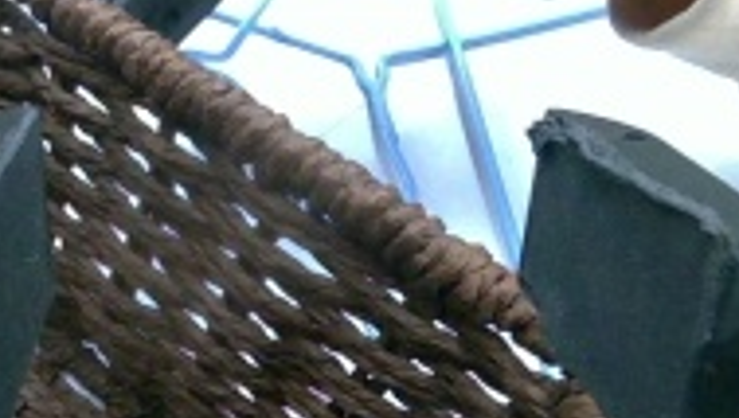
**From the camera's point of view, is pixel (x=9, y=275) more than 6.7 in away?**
No.

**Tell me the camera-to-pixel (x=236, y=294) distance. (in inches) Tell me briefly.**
Measured from the camera, pixel (x=236, y=294) is 6.3 in away.

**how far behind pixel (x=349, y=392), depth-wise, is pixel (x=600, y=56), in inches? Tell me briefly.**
Pixel (x=600, y=56) is more remote from the camera than pixel (x=349, y=392) by 9.2 in.

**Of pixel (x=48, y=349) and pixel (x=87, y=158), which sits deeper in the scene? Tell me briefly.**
Comparing how far pixel (x=48, y=349) and pixel (x=87, y=158) are from the camera, the farther is pixel (x=48, y=349).

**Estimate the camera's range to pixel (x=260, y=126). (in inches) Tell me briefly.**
Pixel (x=260, y=126) appears at a camera distance of 5.4 in.

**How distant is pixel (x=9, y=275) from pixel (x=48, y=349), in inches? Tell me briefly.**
The Euclidean distance from pixel (x=48, y=349) to pixel (x=9, y=275) measures 5.7 in.

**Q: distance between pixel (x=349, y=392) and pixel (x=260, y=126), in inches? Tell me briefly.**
The distance separating pixel (x=349, y=392) and pixel (x=260, y=126) is roughly 2.0 in.

